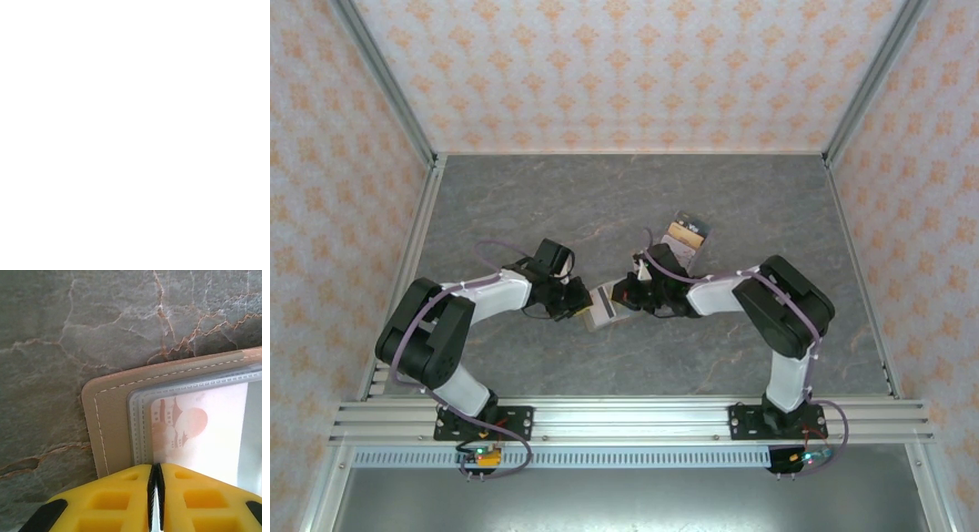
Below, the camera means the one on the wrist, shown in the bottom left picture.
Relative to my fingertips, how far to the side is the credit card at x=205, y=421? 1.8 cm to the right.
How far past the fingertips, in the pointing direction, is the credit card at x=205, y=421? 0.7 cm.
